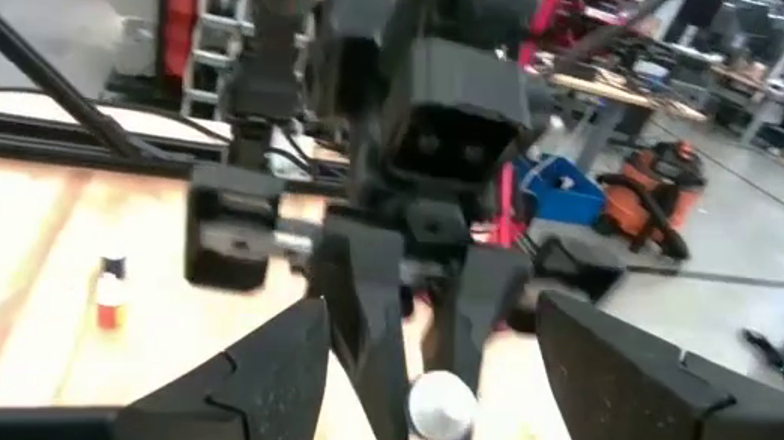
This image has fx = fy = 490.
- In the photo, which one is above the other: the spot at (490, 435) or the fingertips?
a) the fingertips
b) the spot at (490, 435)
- a
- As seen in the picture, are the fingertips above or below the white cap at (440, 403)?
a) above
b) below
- a
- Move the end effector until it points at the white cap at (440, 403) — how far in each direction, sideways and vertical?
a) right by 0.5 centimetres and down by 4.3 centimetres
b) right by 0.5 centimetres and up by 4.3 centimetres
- a
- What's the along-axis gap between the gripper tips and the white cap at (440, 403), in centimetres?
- 1.9 centimetres
